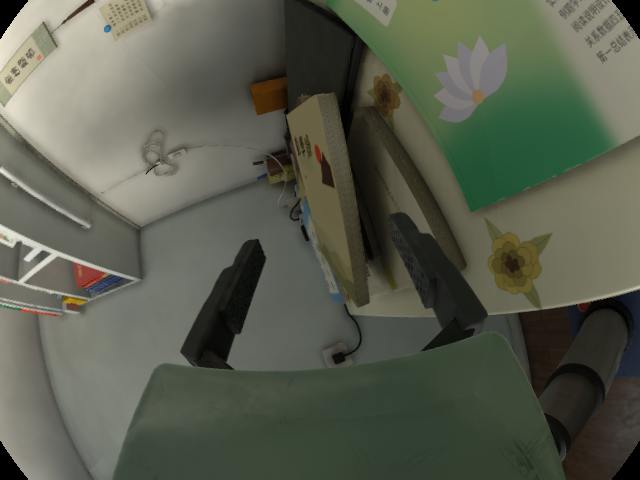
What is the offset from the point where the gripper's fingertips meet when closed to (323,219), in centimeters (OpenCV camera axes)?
(0.2, -2.4, 14.9)

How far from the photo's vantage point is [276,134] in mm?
672

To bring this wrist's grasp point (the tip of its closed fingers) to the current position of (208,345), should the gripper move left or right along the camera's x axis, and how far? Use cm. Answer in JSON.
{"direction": "left", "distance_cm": 4.4}

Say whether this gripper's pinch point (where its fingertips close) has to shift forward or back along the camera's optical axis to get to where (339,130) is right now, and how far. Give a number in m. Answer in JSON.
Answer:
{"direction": "forward", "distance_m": 0.036}

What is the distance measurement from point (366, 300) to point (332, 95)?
21.8 centimetres

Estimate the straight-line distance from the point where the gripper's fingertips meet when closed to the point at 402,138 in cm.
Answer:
12.8

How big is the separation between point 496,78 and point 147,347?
1.066 meters

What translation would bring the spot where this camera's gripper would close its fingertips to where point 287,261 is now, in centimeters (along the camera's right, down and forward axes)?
(-11.5, 7.6, 64.4)

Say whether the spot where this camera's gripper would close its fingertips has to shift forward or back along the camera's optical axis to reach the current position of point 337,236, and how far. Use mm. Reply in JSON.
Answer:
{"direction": "forward", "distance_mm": 109}

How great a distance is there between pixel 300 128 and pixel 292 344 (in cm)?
65.9

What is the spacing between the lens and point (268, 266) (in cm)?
76.9

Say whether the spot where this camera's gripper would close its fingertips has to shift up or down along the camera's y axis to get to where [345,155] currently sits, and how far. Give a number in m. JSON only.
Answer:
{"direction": "up", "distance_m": 0.069}

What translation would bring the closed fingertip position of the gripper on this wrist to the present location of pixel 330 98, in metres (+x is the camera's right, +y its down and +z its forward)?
(0.006, -0.111, 0.023)

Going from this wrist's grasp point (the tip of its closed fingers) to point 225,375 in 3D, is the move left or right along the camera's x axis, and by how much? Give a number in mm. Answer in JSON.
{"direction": "left", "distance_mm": 23}

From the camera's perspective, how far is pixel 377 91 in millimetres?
188

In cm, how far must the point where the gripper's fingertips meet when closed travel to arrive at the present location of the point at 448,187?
10.6

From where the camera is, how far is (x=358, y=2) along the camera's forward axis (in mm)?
116

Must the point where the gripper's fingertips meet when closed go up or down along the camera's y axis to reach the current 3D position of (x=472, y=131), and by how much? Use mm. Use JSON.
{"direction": "up", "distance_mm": 60}

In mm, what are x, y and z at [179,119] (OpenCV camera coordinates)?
(-367, -315, 457)

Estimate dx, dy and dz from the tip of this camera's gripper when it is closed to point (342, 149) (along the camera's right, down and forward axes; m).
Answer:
(0.016, -0.073, 0.044)
